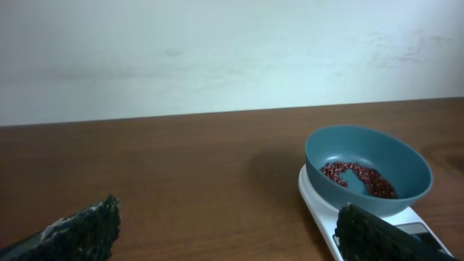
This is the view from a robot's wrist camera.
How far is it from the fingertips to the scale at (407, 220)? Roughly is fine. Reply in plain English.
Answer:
0.37 m.
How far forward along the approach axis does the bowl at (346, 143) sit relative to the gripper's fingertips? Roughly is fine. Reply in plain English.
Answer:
Approx. 0.30 m.
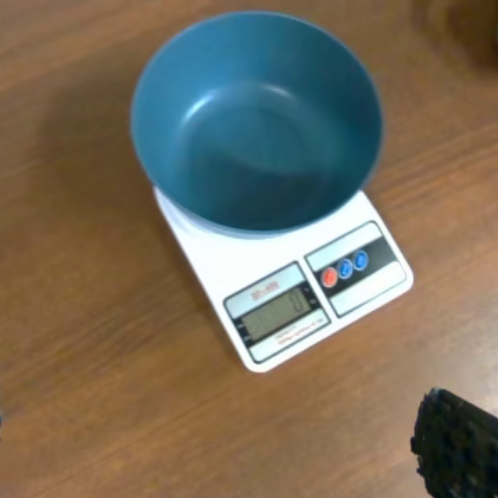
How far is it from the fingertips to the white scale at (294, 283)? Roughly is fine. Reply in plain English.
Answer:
0.26 m.
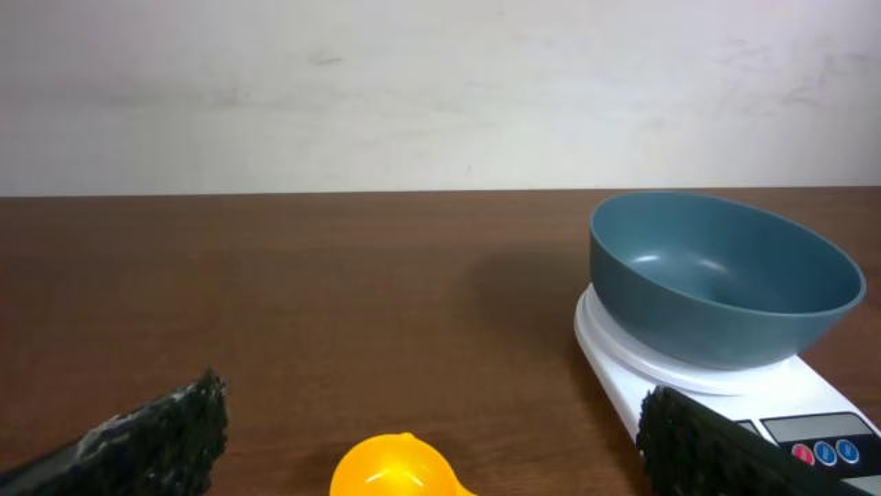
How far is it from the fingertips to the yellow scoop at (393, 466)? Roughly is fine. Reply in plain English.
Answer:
0.17 m.
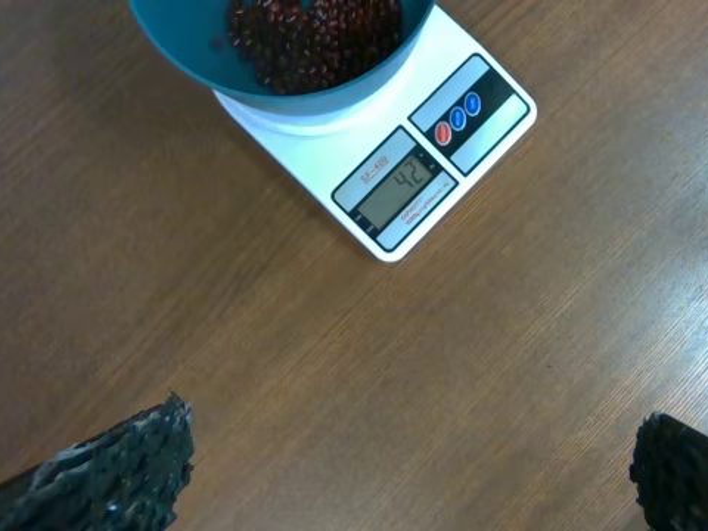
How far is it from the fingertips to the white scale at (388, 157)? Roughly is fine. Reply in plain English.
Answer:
0.25 m.
